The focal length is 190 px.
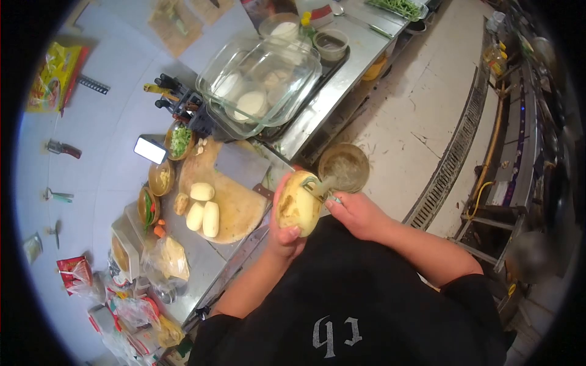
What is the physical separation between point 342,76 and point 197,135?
25.36 inches

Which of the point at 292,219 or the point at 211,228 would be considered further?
the point at 211,228

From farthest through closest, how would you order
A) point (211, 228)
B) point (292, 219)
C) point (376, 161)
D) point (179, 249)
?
point (376, 161) > point (179, 249) > point (211, 228) > point (292, 219)

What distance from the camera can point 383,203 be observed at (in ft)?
4.377

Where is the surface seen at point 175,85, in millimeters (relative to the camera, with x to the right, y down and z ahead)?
(-462, -348, 495)

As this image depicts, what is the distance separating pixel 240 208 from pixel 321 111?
18.03 inches

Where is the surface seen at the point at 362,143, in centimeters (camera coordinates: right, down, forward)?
(46.9, -30.1, 141.3)

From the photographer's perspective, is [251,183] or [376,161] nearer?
[251,183]

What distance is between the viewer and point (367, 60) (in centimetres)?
61.7

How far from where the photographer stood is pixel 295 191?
11.74 inches

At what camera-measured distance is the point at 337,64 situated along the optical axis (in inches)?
25.02

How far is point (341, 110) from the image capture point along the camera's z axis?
1.033 m

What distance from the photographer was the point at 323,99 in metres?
0.654

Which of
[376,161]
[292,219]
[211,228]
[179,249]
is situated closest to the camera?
[292,219]

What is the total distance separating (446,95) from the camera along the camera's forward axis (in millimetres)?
1312

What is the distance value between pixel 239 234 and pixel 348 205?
480mm

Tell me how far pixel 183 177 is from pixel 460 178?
6.591ft

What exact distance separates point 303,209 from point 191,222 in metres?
0.583

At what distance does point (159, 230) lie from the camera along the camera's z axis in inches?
28.44

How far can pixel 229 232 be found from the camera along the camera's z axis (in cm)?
65.4

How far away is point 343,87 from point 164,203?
0.972 metres

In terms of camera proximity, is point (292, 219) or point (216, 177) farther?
point (216, 177)

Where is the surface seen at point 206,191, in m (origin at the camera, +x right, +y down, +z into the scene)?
(-0.359, 0.038, 0.637)
